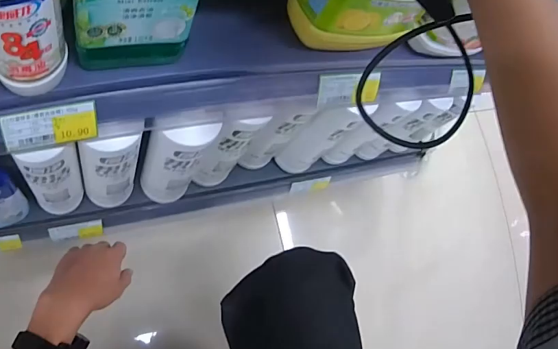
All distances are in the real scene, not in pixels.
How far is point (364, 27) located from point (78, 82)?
0.267 meters

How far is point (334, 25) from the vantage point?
0.378m

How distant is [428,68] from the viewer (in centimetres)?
52.6

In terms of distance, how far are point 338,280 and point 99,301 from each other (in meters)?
0.289

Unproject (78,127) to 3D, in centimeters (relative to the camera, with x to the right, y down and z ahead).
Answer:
(-16.9, -4.1, 32.8)

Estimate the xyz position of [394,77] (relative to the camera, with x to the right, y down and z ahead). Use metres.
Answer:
(0.151, -0.119, 0.513)

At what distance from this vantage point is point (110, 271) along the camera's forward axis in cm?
43.9

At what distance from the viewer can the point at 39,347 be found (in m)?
0.334

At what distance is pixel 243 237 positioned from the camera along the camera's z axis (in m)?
0.850

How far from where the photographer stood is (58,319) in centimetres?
35.0

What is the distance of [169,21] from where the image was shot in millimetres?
294

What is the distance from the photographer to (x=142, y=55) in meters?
0.338

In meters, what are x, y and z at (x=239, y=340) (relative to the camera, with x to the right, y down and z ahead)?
(-0.040, 0.200, 0.483)

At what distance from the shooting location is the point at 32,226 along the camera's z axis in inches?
20.87
